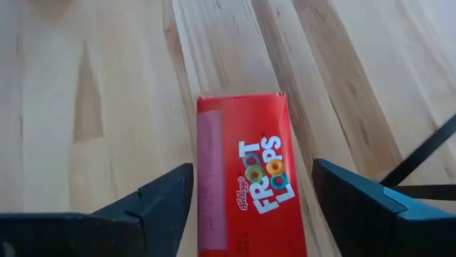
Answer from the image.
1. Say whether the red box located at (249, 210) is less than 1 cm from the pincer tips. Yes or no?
no
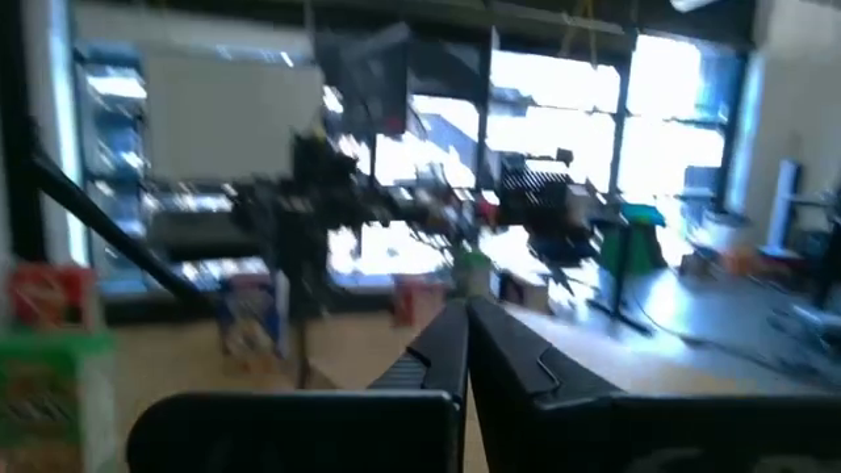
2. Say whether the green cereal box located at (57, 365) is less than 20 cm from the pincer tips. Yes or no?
no
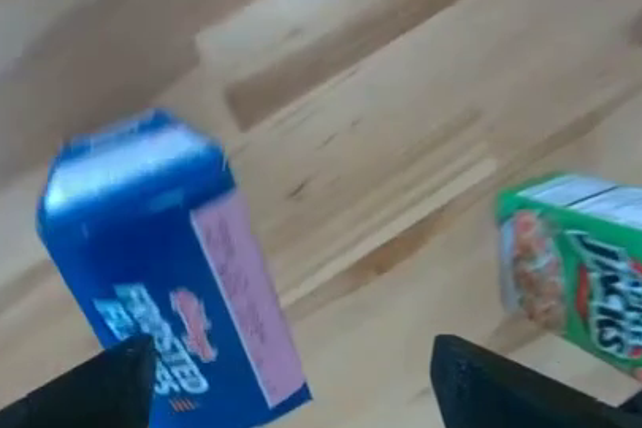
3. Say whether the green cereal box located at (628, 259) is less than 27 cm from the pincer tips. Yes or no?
yes
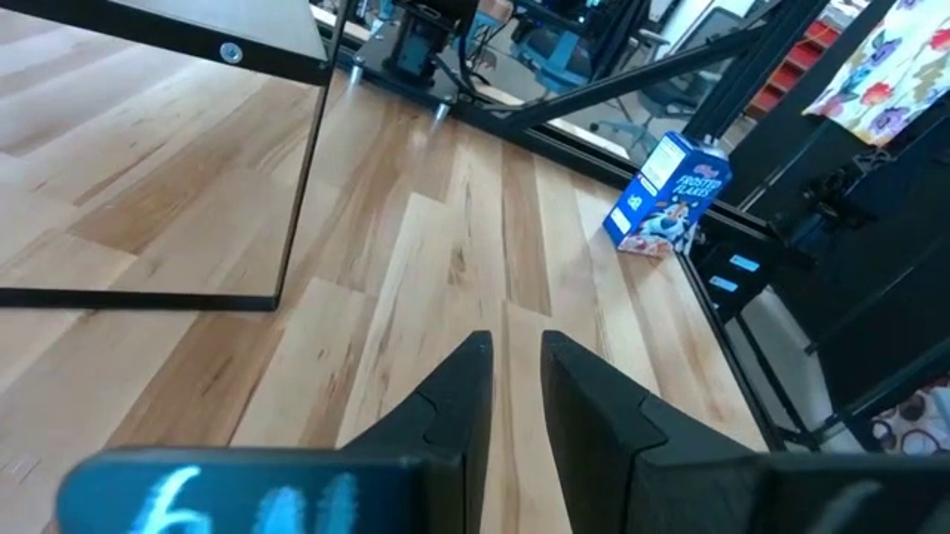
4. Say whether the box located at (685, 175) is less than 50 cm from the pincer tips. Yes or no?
yes
